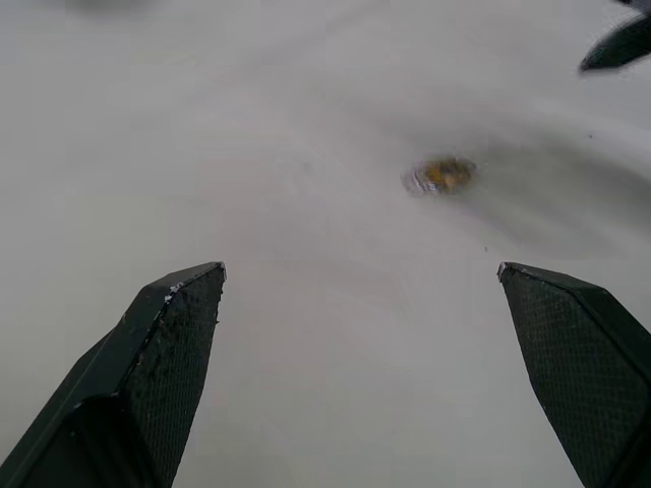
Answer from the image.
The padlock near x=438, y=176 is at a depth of 25.6 centimeters.
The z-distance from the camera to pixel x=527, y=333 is 8.9 centimeters.
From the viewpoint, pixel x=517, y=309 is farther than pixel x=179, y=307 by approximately 2.2 centimeters.
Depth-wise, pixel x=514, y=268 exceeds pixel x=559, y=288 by 2.0 centimeters.
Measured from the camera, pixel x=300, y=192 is 22.9 centimeters away.
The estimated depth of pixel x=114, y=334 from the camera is 6.7 centimeters.
